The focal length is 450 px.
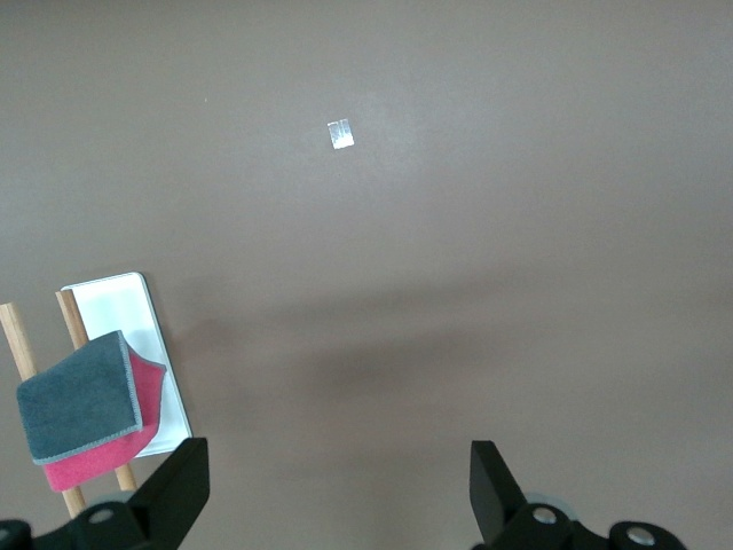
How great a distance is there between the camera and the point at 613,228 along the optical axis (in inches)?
20.38

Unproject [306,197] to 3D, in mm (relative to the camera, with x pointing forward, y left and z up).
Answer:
(520, 75, 96)

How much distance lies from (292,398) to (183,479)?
450 millimetres

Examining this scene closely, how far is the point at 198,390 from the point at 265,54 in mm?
414

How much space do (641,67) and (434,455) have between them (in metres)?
0.519

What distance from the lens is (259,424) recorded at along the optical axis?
1.887ft

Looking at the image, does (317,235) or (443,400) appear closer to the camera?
(317,235)

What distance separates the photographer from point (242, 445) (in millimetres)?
581

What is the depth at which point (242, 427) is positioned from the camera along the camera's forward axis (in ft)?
1.892

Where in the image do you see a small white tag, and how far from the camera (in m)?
[339,133], 0.505 m

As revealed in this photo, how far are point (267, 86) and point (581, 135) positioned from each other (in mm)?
359

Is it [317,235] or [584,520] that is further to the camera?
[584,520]

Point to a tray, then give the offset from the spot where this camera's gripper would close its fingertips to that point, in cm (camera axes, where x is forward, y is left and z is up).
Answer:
(147, 332), offset (39.0, 26.9, -0.4)

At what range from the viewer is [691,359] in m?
0.545

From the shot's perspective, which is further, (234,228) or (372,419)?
(372,419)

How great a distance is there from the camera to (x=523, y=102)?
19.45 inches

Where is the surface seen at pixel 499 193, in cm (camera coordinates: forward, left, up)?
(51.3, -15.0, 10.1)

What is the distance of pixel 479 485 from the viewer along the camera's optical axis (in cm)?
13.7

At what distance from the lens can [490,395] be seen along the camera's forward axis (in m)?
0.560
